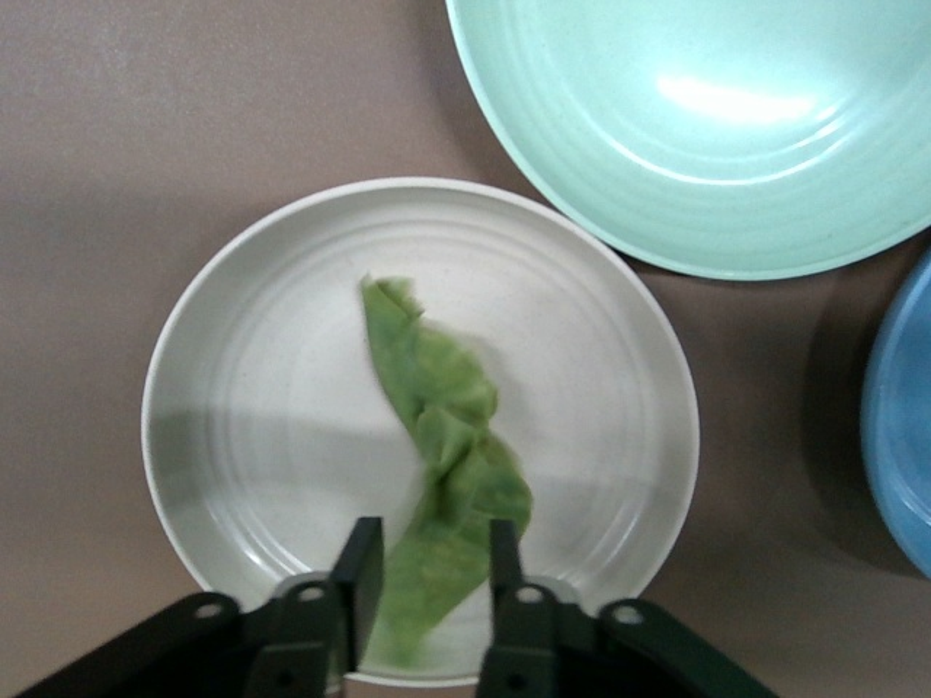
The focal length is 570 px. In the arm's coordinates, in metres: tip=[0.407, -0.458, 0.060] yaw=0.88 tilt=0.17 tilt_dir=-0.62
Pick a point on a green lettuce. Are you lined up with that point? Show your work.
Green lettuce: pixel (444, 436)
Spot straight below the gripper: (441, 483)
Gap right in the image ≈ 0.002 m
Gap up in the image ≈ 0.020 m
Image right, in the arm's axes = (cos(yaw), sin(yaw)) = (cos(0.88), sin(0.88)) = (0.637, 0.771)
Image up, in the arm's axes = (-sin(yaw), cos(yaw)) = (-0.771, 0.637)
Move = gap right · image right + gap up · image up = 0.002 · (0.637, 0.771) + 0.020 · (-0.771, 0.637) = (-0.014, 0.014) m
Target = tip + move = (0.407, -0.458) + (-0.014, 0.014) = (0.393, -0.444) m
Length of the move = √((-0.014)² + 0.014²) = 0.01980 m
Lined up (within 0.02 m)? 0.01980 < 0.02, so yes
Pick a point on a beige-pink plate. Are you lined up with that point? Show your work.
Beige-pink plate: pixel (246, 436)
Spot straight below the gripper: (441, 483)
Gap right in the image ≈ -0.074 m
Gap up in the image ≈ 0.019 m
Image right, in the arm's axes = (cos(yaw), sin(yaw)) = (cos(0.88), sin(0.88)) = (0.637, 0.771)
Image up, in the arm's axes = (-sin(yaw), cos(yaw)) = (-0.771, 0.637)
Move = gap right · image right + gap up · image up = -0.074 · (0.637, 0.771) + 0.019 · (-0.771, 0.637) = (-0.062, -0.045) m
Target = tip + move = (0.407, -0.458) + (-0.062, -0.045) = (0.345, -0.503) m
Length of the move = √((-0.062)² + (-0.045)²) = 0.077 m
Lined up (within 0.02 m)? 0.077 ≥ 0.02, so no
